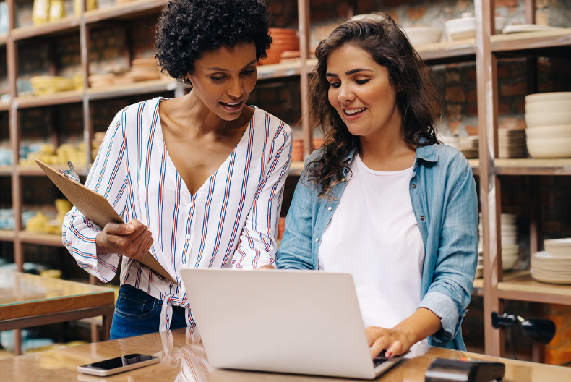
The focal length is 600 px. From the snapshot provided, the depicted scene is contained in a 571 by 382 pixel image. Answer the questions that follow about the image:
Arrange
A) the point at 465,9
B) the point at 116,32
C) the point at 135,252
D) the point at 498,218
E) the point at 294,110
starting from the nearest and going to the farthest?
the point at 135,252 < the point at 498,218 < the point at 465,9 < the point at 294,110 < the point at 116,32

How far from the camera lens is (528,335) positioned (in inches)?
42.5

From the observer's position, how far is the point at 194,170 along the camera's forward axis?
1.60m

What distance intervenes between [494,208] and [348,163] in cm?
94

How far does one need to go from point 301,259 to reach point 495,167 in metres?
1.10

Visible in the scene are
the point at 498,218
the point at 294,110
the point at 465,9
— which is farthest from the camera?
the point at 294,110

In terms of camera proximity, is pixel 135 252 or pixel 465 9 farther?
pixel 465 9

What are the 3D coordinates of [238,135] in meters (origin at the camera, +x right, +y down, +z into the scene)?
(-0.13, -0.15, 1.64)

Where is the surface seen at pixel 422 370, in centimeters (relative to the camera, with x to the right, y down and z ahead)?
(23, 31, 103)

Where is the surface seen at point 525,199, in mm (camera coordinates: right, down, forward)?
(1077, 37, 2708)

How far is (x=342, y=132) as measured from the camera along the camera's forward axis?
1697 millimetres

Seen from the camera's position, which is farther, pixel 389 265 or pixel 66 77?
pixel 66 77

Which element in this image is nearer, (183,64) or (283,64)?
(183,64)

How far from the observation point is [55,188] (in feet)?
15.5

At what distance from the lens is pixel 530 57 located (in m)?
2.60

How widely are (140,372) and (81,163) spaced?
304 centimetres

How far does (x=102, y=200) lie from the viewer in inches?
50.4

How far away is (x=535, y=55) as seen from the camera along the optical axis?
248 cm

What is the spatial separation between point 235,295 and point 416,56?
94 cm

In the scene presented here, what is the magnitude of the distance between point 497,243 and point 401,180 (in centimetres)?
99

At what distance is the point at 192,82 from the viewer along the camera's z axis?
1.57 meters

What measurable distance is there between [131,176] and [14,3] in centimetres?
338

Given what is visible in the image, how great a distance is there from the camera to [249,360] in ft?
3.48
